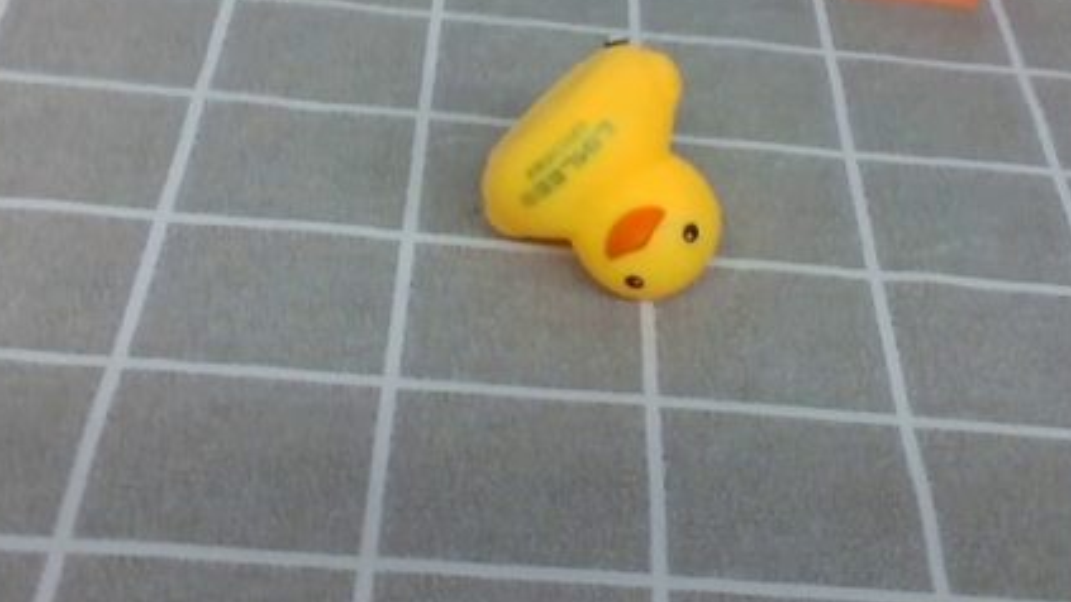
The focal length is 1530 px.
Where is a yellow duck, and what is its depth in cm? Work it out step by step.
Position in the image: (588, 173)
Endpoints: (539, 100), (704, 265)
Size in pixels = √((704 - 539)² + (265 - 100)²) = 233 px
Real size ≈ 4.7 cm
Depth = focal length · real size / size in pixels = 1530 · 4.7 / 233 = 30.9 cm
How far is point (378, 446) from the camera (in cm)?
27.6
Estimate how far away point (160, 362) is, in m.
0.28
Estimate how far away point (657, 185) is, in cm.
30.1
